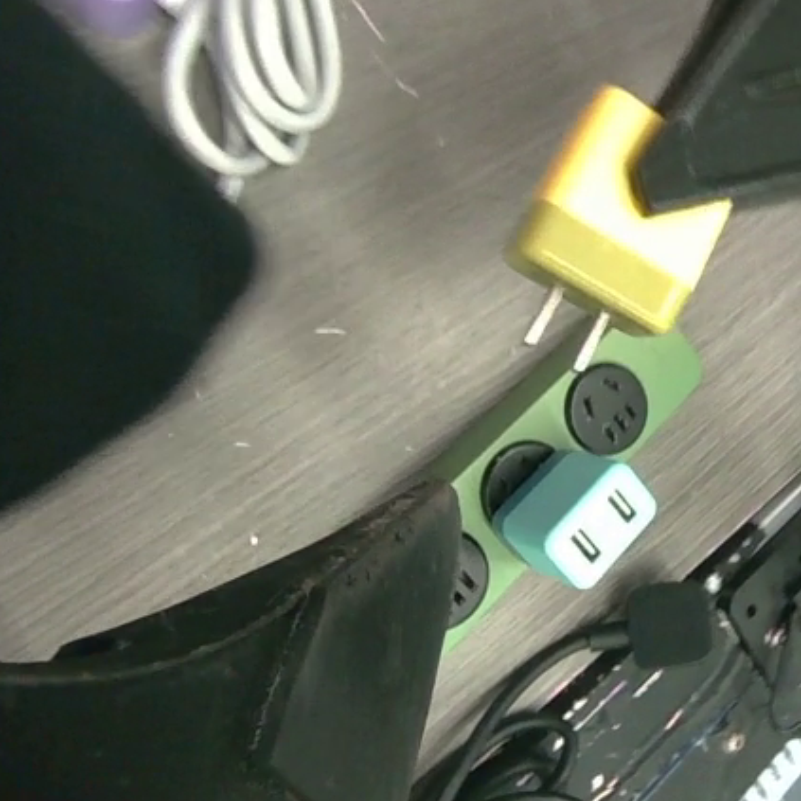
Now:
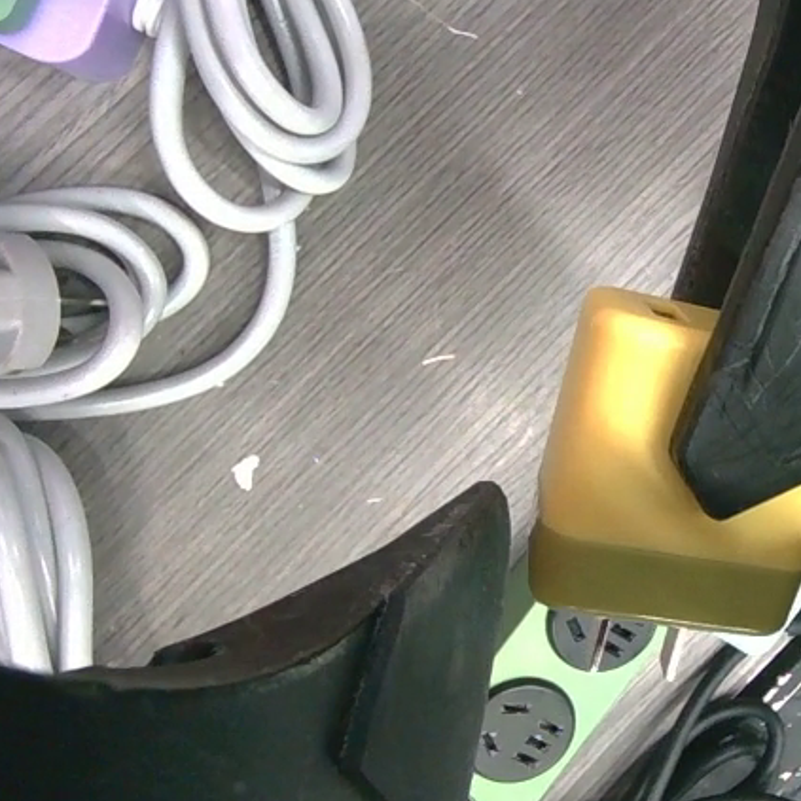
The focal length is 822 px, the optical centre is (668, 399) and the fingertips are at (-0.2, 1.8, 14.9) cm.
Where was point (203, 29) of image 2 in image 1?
[235, 7]
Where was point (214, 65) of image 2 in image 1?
[237, 34]
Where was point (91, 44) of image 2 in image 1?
out of view
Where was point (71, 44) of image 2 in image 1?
out of view
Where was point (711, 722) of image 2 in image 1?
[515, 731]
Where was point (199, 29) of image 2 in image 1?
[232, 6]
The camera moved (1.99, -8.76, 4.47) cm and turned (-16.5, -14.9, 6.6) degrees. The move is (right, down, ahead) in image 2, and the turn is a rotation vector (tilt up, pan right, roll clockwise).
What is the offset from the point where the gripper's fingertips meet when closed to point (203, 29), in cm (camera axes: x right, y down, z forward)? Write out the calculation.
Same point in image 1: (235, 7)
Lens distortion: small
With the camera's turn undone = (235, 7) rotated by (16.5, 14.9, -6.6) degrees = (371, -221)
Disparity in y = -221 - 29 = -250 px
Pixels from centre = -221 - 399 = -620 px
Depth = (focal length * move down - pixels from centre * move ahead) / disparity = (822 * (-8.76) - (-620) * 4.47) / (-250) = (-7200.72 - (-2771.4)) / (-250) = -4429.32 / (-250) = 17.7 cm
Right of the camera ≈ -10.1 cm
Down from the camera ≈ -8.1 cm
Offset = (right, down, depth) - fingertips = (-10.1, -8.1, 17.7) - (-0.2, 1.8, 14.9) = (-9.9, -9.9, 2.8) cm
Between the fingers? no
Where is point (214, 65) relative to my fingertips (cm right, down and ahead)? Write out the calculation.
Same point in image 1: (237, 34)
Lens distortion: small
With the camera's turn undone = (237, 34) rotated by (16.5, 14.9, -6.6) degrees = (380, -189)
Disparity in y = -189 - 65 = -254 px
Pixels from centre = -189 - 399 = -588 px
Depth = (focal length * move down - pixels from centre * move ahead) / disparity = (822 * (-8.76) - (-588) * 4.47) / (-254) = (-7200.72 - (-2628.36)) / (-254) = -4572.36 / (-254) = 18.0 cm
Right of the camera ≈ -10.1 cm
Down from the camera ≈ -7.4 cm
Offset = (right, down, depth) - fingertips = (-10.1, -7.4, 18.0) - (-0.2, 1.8, 14.9) = (-9.9, -9.2, 3.1) cm
Between the fingers? no
